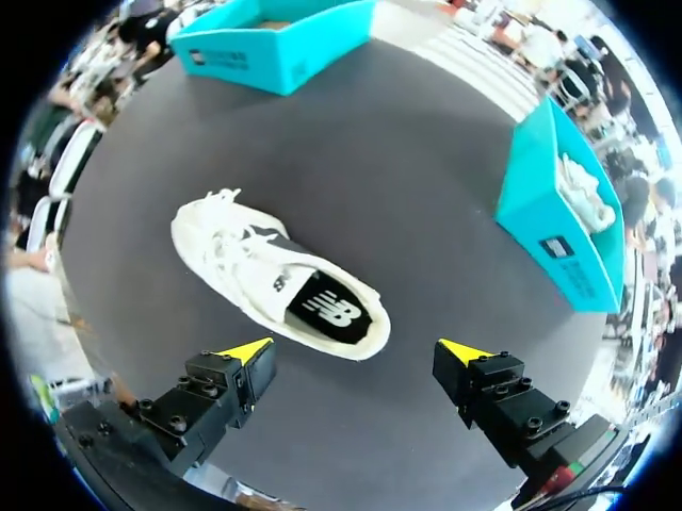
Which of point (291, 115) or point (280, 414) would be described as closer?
point (280, 414)

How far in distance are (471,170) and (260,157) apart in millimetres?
341

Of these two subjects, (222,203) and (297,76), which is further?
(297,76)

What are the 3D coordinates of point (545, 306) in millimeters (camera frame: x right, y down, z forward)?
(373, 87, 321)

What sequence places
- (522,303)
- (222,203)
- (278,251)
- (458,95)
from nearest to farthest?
(278,251)
(222,203)
(522,303)
(458,95)

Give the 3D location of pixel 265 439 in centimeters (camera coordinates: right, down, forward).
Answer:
(-13.6, 26.8, 23.9)

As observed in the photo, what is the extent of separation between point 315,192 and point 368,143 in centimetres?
11.4

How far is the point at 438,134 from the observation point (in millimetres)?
326

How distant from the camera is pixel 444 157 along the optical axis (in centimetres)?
32.1

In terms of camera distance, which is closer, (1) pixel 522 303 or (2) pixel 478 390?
(2) pixel 478 390

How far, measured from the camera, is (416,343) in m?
0.284

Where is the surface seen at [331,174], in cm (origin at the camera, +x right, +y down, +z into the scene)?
(-3.4, -12.2, 29.4)

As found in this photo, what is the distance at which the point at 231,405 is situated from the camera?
6.2 centimetres

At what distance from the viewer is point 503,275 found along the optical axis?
0.312 m

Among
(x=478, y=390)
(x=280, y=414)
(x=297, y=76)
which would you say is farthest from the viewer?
(x=297, y=76)

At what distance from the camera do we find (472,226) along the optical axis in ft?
1.027

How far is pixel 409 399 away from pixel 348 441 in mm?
112

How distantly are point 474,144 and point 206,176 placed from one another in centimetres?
46.5

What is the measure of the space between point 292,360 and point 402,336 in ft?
0.483

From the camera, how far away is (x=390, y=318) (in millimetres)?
283

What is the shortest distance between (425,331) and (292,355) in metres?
0.180

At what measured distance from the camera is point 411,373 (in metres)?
0.278

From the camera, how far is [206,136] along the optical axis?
0.907 feet
